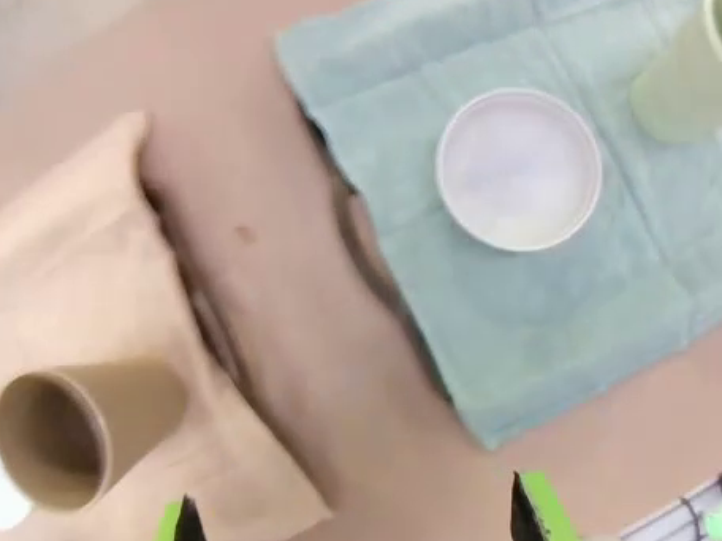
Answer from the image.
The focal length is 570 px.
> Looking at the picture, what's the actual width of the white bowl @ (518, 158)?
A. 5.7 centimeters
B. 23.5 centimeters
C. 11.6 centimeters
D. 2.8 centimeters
C.
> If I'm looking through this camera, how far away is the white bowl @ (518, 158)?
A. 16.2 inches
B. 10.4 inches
A.
